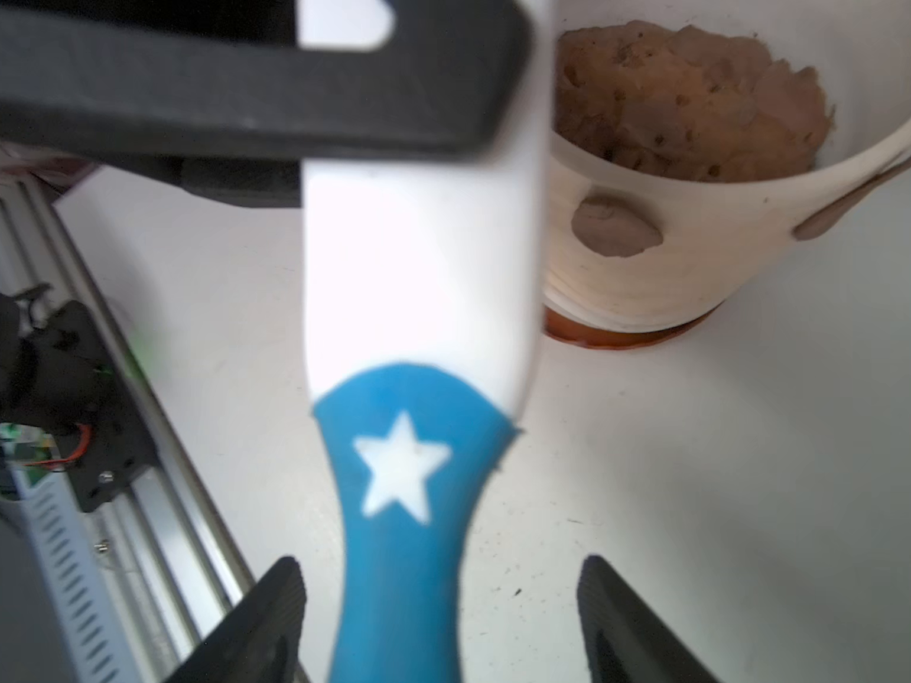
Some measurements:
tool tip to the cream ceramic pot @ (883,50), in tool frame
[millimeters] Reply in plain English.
Estimate: 217 mm to the right, 124 mm up and 175 mm forward.
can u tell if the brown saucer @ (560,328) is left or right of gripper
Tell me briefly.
right
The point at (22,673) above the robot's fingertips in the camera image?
No.
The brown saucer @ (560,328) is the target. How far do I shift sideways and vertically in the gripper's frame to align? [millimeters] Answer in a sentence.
The sideways and vertical offset from the gripper's axis to the brown saucer @ (560,328) is 90 mm to the right and 32 mm down.
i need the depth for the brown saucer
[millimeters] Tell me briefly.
Estimated at 299 mm.
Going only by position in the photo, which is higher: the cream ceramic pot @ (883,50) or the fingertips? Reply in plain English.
The cream ceramic pot @ (883,50) is higher in the photo.
